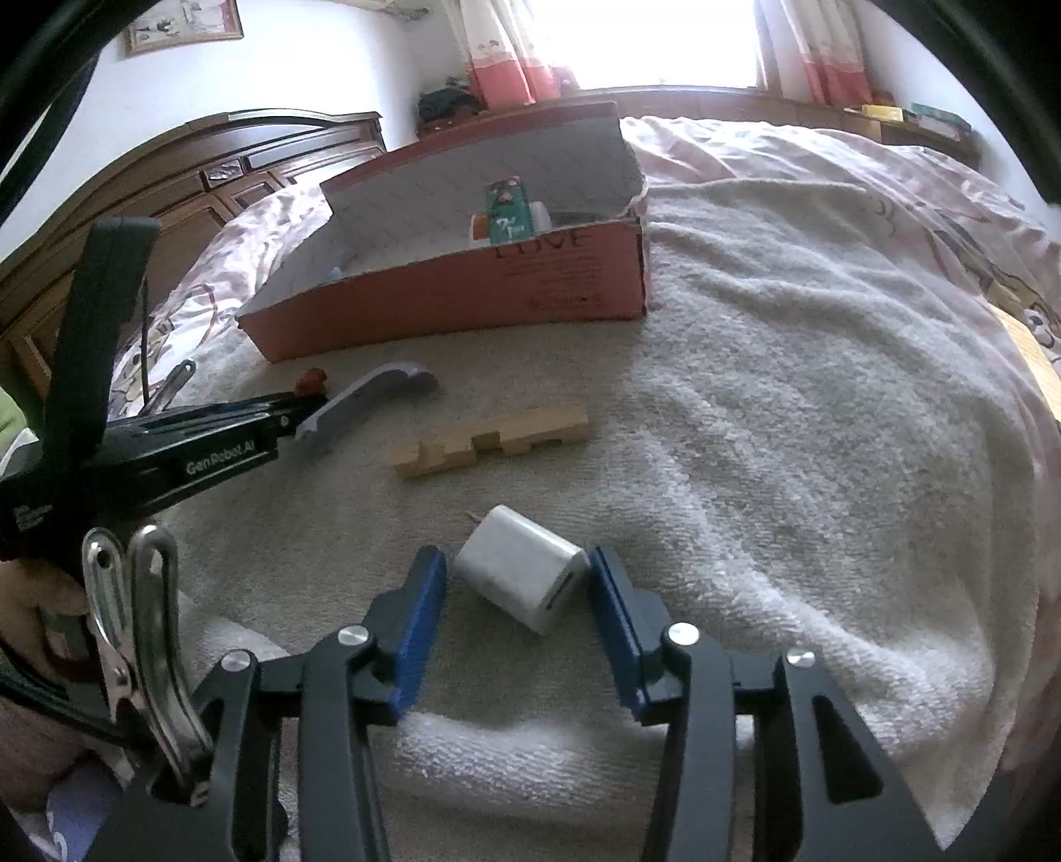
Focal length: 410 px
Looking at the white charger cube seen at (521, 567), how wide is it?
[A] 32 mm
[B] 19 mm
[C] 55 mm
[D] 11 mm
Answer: A
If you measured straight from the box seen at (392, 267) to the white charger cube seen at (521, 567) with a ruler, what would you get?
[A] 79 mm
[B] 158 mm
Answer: B
